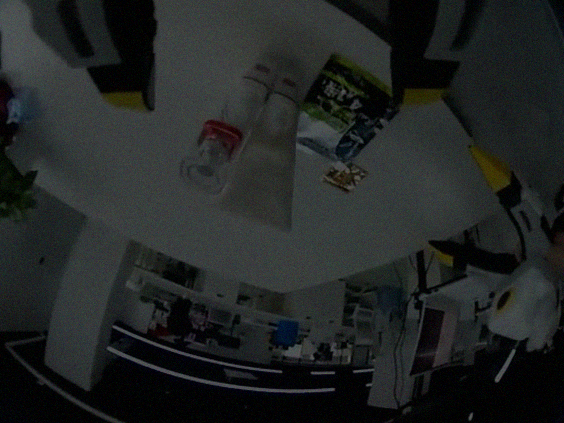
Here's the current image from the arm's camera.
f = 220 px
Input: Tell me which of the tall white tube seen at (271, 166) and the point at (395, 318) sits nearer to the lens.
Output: The tall white tube seen at (271, 166)
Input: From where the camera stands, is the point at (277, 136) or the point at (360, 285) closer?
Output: The point at (277, 136)
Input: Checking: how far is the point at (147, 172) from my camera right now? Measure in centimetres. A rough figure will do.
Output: 44 cm
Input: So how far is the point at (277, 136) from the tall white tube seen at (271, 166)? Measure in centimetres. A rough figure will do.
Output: 3 cm
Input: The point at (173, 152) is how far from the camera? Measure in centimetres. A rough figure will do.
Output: 38 cm
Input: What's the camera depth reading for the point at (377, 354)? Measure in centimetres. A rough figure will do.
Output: 288 cm
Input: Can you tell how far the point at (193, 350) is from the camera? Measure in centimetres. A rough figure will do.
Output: 412 cm
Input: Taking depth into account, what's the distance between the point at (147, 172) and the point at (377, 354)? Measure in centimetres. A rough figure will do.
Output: 396 cm
